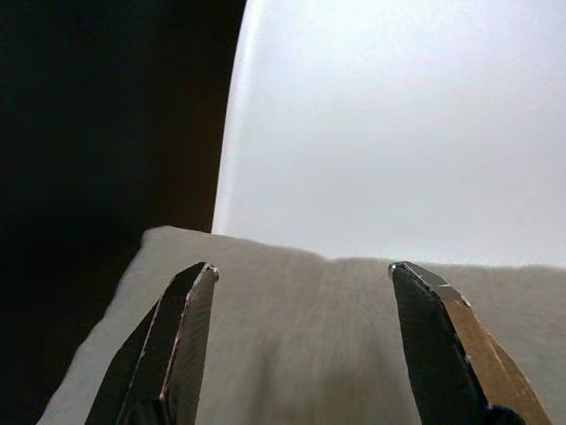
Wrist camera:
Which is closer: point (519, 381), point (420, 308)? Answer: point (519, 381)
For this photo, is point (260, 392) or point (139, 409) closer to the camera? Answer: point (139, 409)
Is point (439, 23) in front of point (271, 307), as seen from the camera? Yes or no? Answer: no
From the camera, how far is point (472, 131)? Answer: 13.3 inches
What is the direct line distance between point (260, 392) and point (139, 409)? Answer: 4.9 inches
